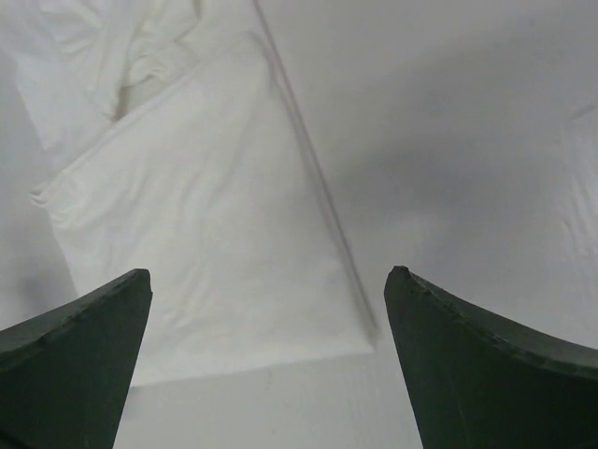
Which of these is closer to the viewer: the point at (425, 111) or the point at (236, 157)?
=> Closer: the point at (425, 111)
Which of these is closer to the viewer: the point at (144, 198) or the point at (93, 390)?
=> Closer: the point at (93, 390)
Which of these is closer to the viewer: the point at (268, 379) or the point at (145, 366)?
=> Closer: the point at (268, 379)
